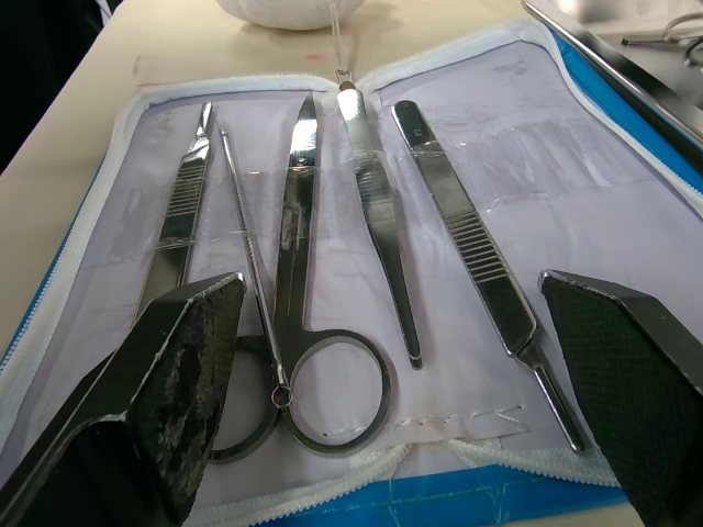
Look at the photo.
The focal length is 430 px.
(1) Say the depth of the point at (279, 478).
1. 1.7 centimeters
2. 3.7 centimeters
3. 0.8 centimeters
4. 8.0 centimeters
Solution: 4
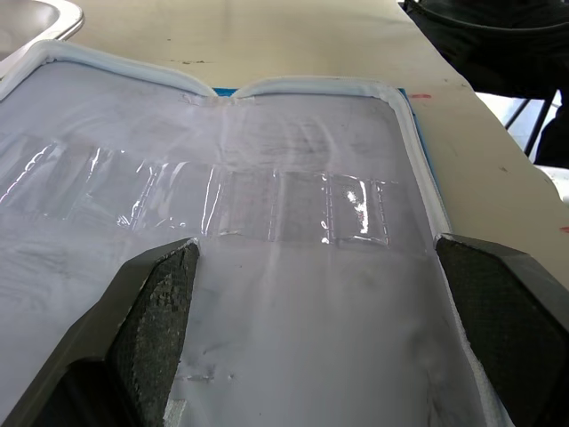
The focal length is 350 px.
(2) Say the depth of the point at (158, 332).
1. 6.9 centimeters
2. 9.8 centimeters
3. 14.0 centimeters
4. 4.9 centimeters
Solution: 1
